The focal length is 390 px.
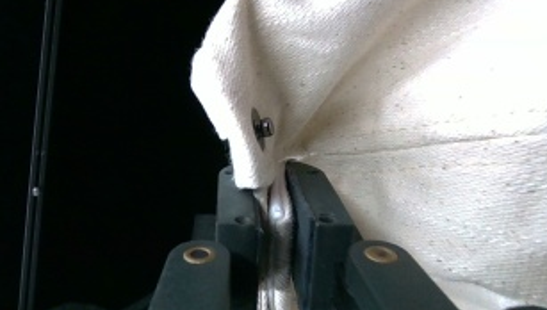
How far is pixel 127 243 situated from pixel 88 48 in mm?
545

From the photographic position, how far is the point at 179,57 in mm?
1095

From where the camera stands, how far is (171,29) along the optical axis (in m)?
1.076

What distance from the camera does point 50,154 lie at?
95.5cm

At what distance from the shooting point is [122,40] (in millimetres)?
1013

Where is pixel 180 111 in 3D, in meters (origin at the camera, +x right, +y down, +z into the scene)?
(-0.271, -0.127, 1.112)

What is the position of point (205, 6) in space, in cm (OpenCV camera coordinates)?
(-19.7, -43.0, 111.8)

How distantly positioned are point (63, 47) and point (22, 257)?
56.0cm

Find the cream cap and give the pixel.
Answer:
(437, 116)

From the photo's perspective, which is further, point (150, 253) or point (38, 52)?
point (150, 253)

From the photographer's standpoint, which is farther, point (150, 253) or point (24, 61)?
point (150, 253)

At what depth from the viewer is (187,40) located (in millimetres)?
1102

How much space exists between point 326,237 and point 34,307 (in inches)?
46.34

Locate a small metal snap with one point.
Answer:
(262, 123)

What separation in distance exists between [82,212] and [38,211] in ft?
0.362

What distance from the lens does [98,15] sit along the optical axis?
0.978 metres

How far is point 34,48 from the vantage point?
91.2cm

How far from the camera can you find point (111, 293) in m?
1.067
